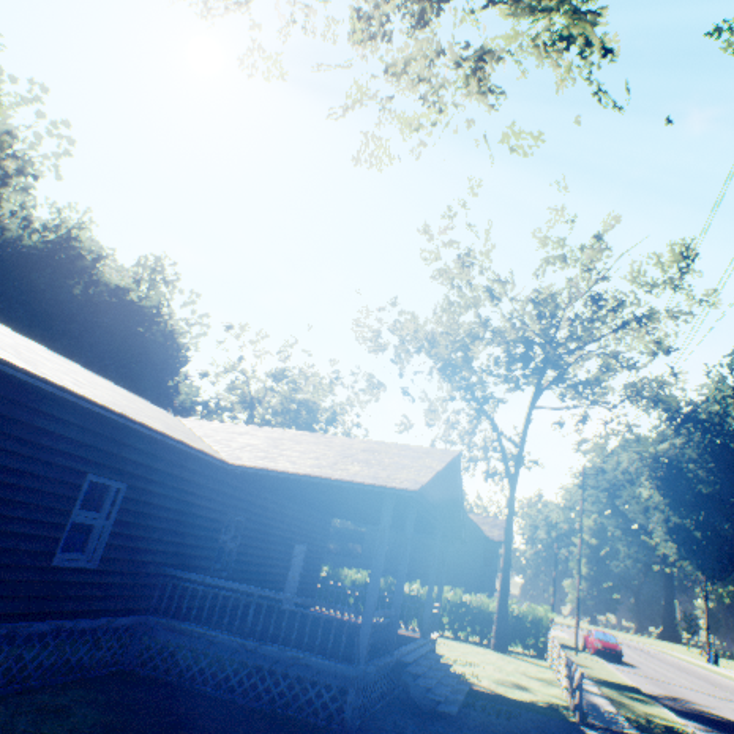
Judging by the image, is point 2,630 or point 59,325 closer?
point 2,630

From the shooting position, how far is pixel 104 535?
33.0 feet

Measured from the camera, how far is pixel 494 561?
1622 inches

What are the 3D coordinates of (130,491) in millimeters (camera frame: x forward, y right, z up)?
(10542, -4774, -2542)

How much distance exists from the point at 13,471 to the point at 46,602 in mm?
2498

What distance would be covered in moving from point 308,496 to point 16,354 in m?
9.05

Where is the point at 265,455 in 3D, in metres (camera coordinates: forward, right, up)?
(12.67, -2.47, -2.20)

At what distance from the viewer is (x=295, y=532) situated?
18.1 metres

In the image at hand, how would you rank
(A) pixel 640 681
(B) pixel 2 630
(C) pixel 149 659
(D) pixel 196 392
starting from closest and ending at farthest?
(B) pixel 2 630, (C) pixel 149 659, (A) pixel 640 681, (D) pixel 196 392

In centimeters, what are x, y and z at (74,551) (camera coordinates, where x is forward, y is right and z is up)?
(1231, -684, -436)

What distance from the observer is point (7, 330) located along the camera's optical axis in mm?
12460

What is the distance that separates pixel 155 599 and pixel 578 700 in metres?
11.3

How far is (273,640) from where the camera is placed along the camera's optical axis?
11.6m

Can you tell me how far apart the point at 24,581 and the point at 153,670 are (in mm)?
3968

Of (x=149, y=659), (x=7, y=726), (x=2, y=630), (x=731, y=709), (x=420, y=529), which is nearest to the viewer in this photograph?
(x=7, y=726)

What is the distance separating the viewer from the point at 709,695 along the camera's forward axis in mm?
24087

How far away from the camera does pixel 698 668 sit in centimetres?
3847

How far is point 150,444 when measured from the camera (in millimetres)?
10985

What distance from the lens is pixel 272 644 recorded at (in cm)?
1029

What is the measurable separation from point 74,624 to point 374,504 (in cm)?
716

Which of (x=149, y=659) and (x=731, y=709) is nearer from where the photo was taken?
(x=149, y=659)

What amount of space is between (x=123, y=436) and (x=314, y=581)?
12.4 metres

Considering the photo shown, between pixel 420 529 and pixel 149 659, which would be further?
pixel 420 529
